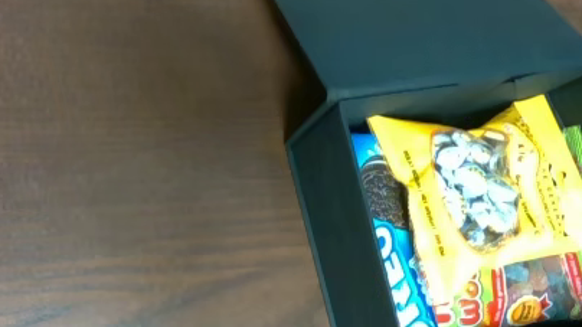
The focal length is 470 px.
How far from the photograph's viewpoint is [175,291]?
263mm

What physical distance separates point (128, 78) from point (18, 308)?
13.6 centimetres

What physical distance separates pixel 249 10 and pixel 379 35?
0.096m

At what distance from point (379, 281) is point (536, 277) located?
14.7 cm

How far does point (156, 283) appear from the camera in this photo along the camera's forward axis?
0.858 feet

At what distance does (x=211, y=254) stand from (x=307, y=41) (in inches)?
5.16

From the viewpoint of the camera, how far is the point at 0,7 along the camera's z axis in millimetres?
271

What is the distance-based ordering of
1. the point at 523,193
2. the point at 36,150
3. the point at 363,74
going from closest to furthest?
the point at 363,74, the point at 36,150, the point at 523,193

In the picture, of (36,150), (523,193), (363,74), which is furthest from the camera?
(523,193)

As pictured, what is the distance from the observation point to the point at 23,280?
0.800 feet

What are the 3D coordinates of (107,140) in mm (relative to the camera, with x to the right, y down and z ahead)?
(-102, -12, 271)

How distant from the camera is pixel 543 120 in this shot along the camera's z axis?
0.321 metres

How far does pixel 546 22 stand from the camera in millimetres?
307

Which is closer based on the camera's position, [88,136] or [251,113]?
[88,136]

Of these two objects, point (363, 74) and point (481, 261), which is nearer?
point (363, 74)

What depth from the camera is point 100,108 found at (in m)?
0.274

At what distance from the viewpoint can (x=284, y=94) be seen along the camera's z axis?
1.014ft

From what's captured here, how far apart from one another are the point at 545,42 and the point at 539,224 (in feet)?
0.383

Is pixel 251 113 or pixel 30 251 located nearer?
pixel 30 251

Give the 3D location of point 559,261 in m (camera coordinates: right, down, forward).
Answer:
(0.189, 0.069, 0.310)

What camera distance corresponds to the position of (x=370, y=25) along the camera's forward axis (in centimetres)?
26.8

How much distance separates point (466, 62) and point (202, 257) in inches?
7.36

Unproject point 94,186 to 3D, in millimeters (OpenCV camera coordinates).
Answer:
(-107, 13, 264)
